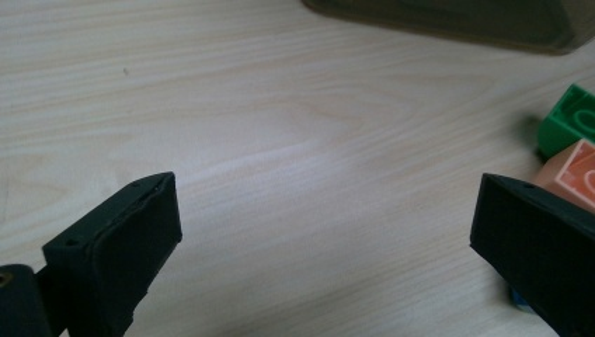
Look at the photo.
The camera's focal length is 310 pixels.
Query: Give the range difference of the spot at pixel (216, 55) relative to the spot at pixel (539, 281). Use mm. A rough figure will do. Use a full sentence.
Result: The depth gap between the spot at pixel (539, 281) and the farther spot at pixel (216, 55) is 112mm.
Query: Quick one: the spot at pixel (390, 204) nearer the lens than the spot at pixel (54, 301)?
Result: No.
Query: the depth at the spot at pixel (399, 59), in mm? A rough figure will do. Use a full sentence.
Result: From the look of it, the spot at pixel (399, 59) is 190mm from the camera.
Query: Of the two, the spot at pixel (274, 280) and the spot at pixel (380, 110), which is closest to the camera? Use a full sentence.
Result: Checking the spot at pixel (274, 280) against the spot at pixel (380, 110), the one with less depth is the spot at pixel (274, 280).
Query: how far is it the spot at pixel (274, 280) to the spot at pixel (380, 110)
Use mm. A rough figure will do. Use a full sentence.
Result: The distance separating the spot at pixel (274, 280) and the spot at pixel (380, 110) is roughly 106mm.
